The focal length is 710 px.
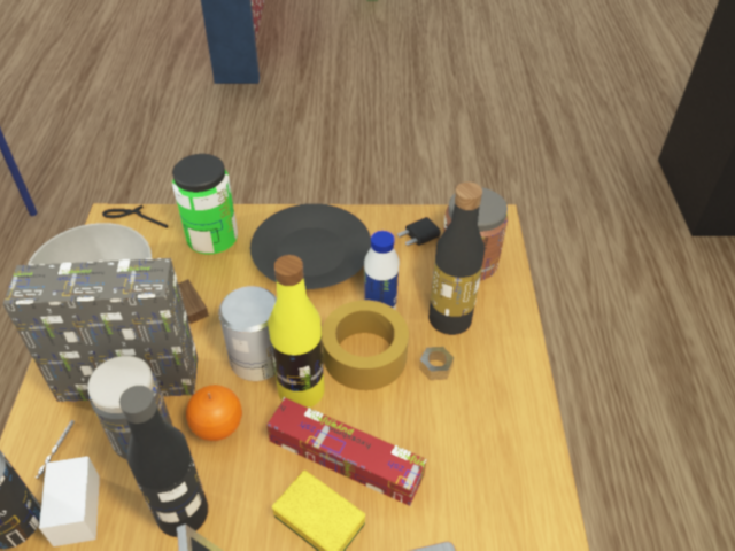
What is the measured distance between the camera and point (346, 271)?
1.04 metres

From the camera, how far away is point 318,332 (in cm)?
81.2

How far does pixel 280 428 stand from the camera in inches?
32.65

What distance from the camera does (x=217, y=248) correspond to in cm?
106.6

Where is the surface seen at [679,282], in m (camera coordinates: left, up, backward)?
(-0.957, -0.023, -2.252)

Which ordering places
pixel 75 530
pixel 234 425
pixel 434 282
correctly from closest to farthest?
pixel 75 530 → pixel 234 425 → pixel 434 282

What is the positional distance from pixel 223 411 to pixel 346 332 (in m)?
0.21

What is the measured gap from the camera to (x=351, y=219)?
1109mm

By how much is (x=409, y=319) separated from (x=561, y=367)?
115.5 centimetres

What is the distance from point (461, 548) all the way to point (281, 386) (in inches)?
10.86

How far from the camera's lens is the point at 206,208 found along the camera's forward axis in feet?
3.30

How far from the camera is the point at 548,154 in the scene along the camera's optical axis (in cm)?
268.8

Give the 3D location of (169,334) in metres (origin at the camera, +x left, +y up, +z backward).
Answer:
(0.229, -0.068, -0.813)

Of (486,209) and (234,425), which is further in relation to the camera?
(486,209)

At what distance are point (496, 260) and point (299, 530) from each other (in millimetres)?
471

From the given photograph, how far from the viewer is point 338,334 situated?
94.2cm

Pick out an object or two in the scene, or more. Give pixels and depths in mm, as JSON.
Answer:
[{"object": "jar", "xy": [204, 203], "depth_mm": 998}, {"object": "bottle", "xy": [457, 265], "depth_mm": 879}, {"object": "box", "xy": [347, 450], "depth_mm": 812}, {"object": "block", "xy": [70, 502], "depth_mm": 753}]
